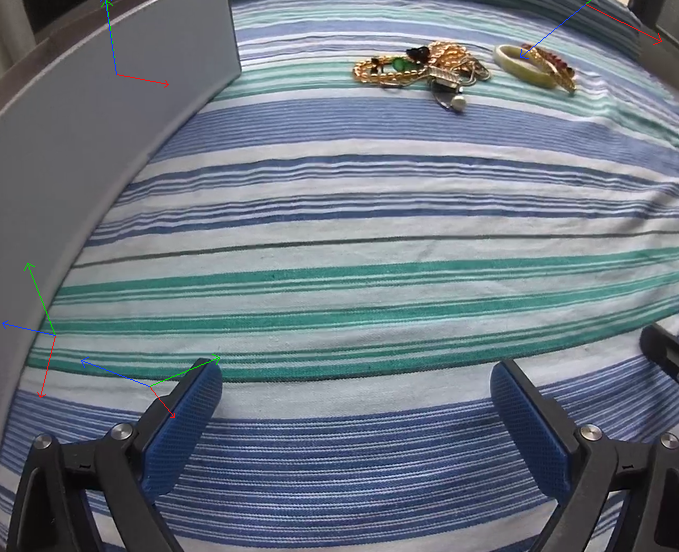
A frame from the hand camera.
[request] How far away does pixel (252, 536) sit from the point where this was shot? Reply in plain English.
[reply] That's 0.087 m.
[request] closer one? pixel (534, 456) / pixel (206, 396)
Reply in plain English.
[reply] Pixel (534, 456) is closer.
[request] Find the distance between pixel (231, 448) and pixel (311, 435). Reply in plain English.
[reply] Looks like 0.031 m.
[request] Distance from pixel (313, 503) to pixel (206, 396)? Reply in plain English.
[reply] About 0.053 m apart.
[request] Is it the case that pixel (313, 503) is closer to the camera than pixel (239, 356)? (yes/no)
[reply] yes
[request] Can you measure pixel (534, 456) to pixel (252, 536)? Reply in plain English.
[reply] Approximately 0.099 m.
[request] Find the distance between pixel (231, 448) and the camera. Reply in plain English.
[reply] Estimated at 0.104 m.
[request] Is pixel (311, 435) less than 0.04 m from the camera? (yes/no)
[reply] no
